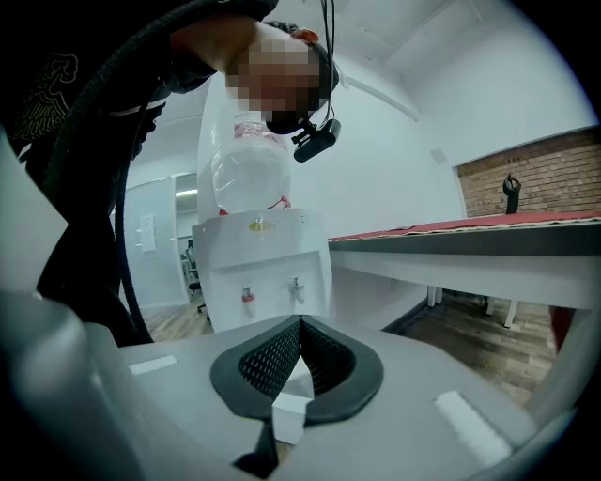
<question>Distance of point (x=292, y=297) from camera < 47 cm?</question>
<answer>yep</answer>
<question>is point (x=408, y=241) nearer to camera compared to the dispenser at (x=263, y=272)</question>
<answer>yep</answer>
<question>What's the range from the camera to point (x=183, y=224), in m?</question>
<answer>about 2.179 m</answer>
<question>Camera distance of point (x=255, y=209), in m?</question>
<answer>about 0.351 m</answer>
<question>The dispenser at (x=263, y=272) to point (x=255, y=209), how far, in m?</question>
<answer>about 0.167 m</answer>
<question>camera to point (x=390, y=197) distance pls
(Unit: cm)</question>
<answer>about 81.0 cm</answer>
